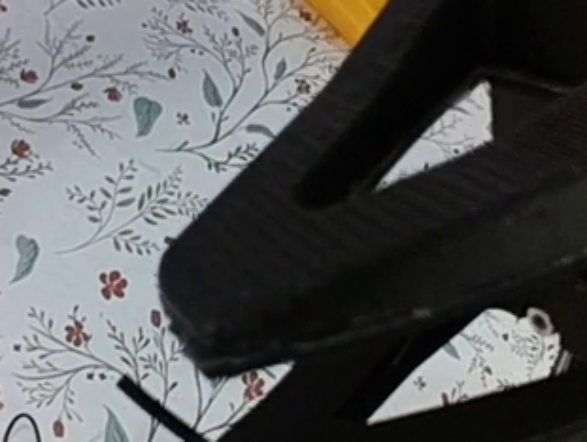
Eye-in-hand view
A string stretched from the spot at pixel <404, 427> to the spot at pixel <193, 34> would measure 43 cm.
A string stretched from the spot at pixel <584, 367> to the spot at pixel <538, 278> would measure 3 cm.
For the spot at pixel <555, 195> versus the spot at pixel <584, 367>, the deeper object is the spot at pixel <584, 367>.
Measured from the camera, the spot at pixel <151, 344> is 33 cm away.
